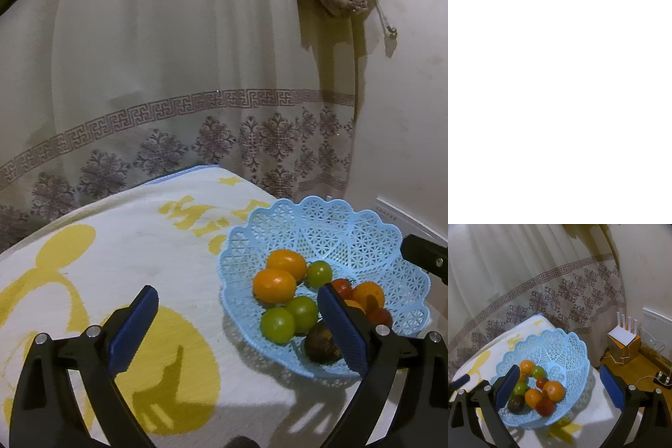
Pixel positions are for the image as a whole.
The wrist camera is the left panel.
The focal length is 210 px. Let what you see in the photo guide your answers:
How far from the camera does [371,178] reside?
75.7cm

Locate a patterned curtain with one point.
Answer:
[171,103]

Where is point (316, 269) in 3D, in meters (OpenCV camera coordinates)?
(0.094, 0.047, 0.200)

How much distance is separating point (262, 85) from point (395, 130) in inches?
22.99

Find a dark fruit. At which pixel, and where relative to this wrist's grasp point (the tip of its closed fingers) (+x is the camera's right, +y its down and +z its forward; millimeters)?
[321,344], offset (62, 52, -4)

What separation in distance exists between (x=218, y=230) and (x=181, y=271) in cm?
8.4

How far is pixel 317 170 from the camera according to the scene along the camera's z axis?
0.880 metres

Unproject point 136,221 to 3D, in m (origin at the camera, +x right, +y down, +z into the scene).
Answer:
(-0.152, -0.004, 0.344)

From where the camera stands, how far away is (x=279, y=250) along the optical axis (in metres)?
0.219

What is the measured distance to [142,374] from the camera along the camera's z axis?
0.155 m

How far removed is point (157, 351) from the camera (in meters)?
0.176

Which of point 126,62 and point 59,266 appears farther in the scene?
point 126,62

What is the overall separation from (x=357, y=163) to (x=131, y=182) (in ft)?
2.960

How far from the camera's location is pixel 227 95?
498mm

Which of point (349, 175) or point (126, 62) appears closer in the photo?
point (126, 62)

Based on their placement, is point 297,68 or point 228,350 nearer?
point 228,350

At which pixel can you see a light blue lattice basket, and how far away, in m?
(354, 227), 0.235 m

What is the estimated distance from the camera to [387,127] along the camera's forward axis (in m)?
0.593

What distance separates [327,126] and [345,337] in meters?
0.933

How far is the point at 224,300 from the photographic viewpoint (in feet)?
0.493
